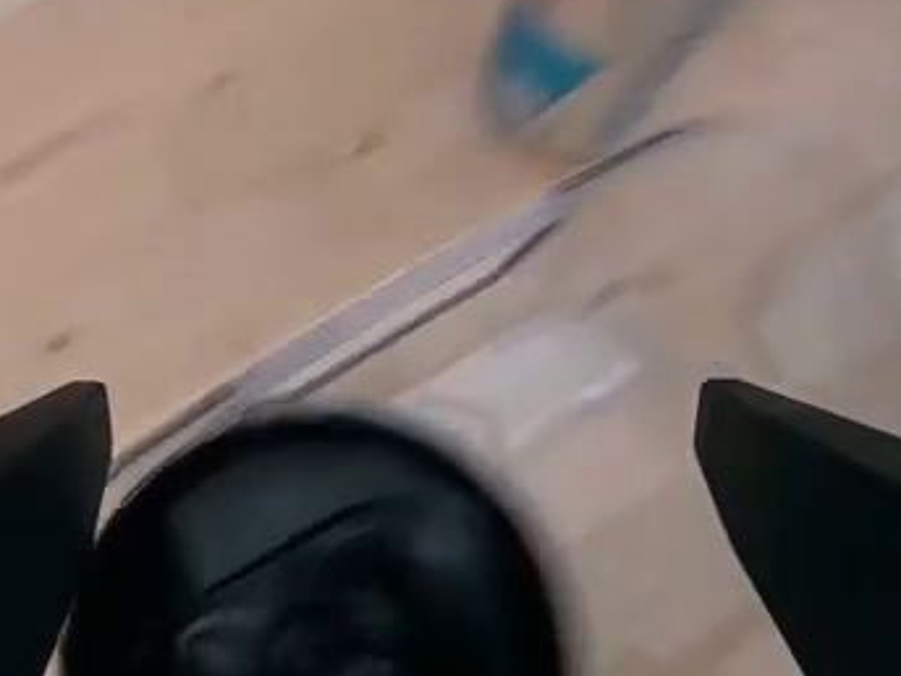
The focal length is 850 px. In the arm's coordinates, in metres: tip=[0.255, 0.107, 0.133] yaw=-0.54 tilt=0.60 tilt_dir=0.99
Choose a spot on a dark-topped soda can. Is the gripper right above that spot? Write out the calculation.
Dark-topped soda can: at (318, 593)
Spot straight below the gripper: (361, 466)
Offset right in the picture ~ -0.013 m
Offset up in the picture ~ -0.036 m
Picture right, in the arm's axes = (cos(yaw), sin(yaw)) = (cos(-0.54), sin(-0.54)) = (0.858, -0.514)
Picture up, in the arm's axes = (-sin(yaw), cos(yaw)) = (0.514, 0.858)
Move = offset right * picture right + offset up * picture up = -0.013 * (0.858, -0.514) + (-0.036) * (0.514, 0.858) = (-0.030, -0.024) m
Goal = tip + move = (0.255, 0.107) + (-0.030, -0.024) = (0.225, 0.083) m
Length of the move = sqrt((-0.030)**2 + (-0.024)**2) = 0.038 m
Lined up (within 0.02 m)? 0.038 >= 0.02, so no
